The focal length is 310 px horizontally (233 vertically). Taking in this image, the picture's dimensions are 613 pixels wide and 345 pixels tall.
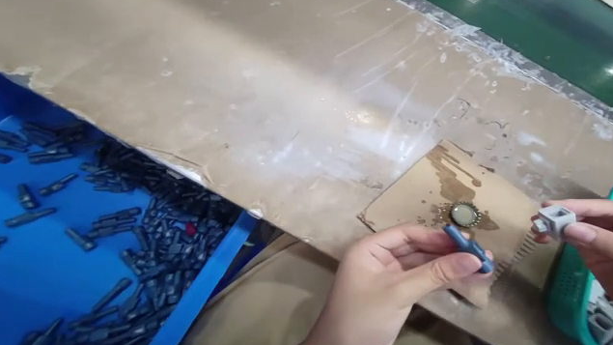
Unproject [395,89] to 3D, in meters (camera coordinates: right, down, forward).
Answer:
(0.102, -0.127, 0.330)

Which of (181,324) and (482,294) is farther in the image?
(181,324)

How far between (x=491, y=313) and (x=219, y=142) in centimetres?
31.3

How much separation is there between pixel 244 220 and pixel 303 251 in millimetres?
79

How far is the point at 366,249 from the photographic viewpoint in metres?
0.221

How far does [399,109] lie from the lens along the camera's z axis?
32.3 cm

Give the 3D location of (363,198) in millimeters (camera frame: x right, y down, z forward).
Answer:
(55, 32, 289)

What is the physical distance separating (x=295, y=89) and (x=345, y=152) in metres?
0.103

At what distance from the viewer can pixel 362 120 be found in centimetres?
31.3

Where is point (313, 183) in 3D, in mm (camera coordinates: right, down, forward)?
(8, 12, 289)

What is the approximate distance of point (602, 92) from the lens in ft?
1.223

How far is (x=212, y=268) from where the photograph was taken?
1.188ft

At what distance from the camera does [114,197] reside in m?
0.485

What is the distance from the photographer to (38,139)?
1.617 feet

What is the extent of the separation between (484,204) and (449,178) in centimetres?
4.9

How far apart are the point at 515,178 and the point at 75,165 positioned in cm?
56.8

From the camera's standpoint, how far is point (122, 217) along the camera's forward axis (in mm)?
478

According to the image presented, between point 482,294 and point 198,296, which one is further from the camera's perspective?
point 198,296

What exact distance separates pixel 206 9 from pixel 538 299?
0.519 m

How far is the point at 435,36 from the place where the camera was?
0.363 m
